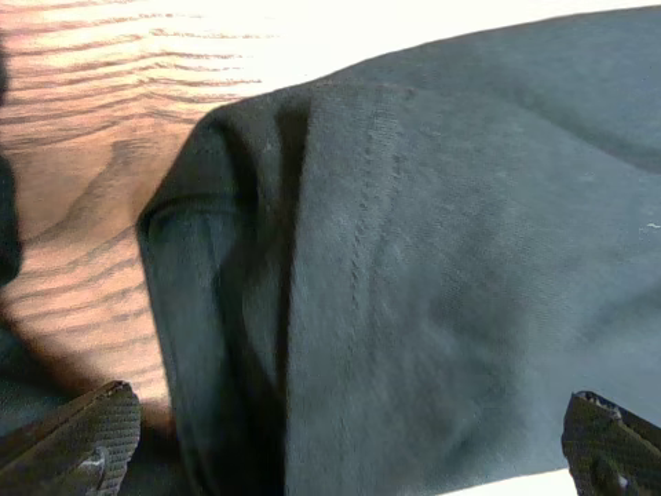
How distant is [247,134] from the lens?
5.19 inches

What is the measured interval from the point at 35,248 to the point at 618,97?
7.62 inches

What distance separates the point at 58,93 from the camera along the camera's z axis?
0.125 m

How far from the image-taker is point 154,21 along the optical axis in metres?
0.125

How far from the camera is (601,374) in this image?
0.167m

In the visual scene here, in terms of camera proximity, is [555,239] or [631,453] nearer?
[631,453]

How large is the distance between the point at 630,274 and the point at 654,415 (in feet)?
0.210

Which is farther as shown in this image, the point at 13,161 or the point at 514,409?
the point at 514,409

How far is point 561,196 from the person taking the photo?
0.498 feet

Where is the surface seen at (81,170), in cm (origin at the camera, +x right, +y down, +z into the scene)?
(-7.0, -2.2, 13.0)

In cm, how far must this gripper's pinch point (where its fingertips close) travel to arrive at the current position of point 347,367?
4.9

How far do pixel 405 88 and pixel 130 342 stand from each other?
0.381 ft

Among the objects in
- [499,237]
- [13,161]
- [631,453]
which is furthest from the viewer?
[499,237]

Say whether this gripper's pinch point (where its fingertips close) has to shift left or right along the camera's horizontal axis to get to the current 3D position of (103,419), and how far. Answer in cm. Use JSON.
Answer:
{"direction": "left", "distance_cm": 4.6}

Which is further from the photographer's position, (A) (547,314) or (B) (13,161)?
(A) (547,314)

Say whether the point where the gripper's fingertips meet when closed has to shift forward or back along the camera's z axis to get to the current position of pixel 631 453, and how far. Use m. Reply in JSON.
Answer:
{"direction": "back", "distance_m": 0.025}

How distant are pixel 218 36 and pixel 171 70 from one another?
0.016 metres

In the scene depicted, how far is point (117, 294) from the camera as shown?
13.8 cm

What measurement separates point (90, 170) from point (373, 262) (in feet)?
0.285

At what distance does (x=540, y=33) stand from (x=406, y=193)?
0.227ft

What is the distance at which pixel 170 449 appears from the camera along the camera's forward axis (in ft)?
0.481

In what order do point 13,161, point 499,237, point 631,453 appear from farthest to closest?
1. point 499,237
2. point 13,161
3. point 631,453

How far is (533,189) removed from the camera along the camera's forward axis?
0.490ft

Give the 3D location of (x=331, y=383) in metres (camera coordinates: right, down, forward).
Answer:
(0.000, 0.044, 0.144)

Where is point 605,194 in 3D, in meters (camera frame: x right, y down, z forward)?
(0.099, -0.019, 0.155)

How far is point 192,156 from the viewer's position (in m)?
0.132

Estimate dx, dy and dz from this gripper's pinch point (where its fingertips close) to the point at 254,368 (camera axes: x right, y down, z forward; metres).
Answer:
(-0.028, 0.005, 0.050)
